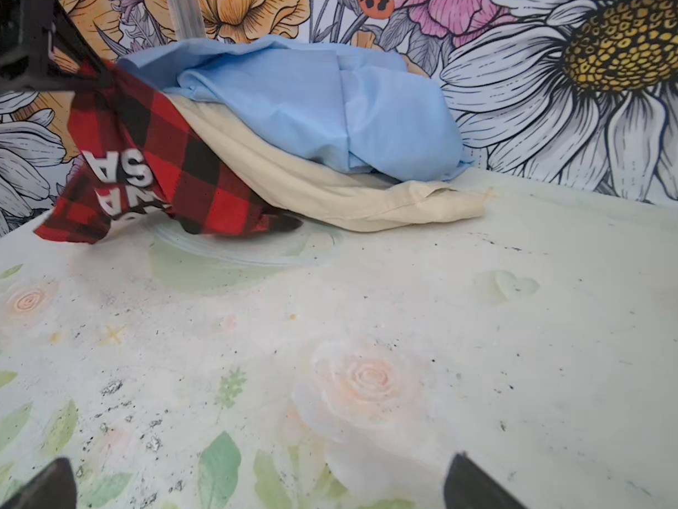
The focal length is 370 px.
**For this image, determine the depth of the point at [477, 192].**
Approximately 0.47 m.

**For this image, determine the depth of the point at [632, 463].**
Approximately 0.26 m.

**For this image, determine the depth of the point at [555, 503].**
Approximately 0.24 m.

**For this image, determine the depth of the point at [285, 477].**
Approximately 0.24 m.

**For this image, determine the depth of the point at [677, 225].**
Approximately 0.42 m.

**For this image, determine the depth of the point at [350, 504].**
Approximately 0.23 m.

